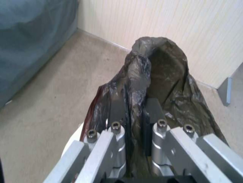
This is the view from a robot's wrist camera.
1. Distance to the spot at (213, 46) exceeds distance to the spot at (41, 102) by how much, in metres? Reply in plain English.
About 0.292 metres further away.
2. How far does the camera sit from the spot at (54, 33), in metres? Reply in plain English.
Approximately 0.587 metres.
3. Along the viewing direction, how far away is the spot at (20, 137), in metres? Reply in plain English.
It's about 0.442 metres away.
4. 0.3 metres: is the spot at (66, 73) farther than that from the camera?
Yes
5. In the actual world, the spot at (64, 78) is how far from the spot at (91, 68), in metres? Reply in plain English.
Roughly 0.159 metres.
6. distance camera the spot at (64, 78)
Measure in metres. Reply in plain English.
Around 0.657 metres.
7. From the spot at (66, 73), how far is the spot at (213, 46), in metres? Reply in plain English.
Somewhere around 0.948 metres.
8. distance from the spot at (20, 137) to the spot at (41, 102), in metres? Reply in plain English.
It comes to 0.135 metres.
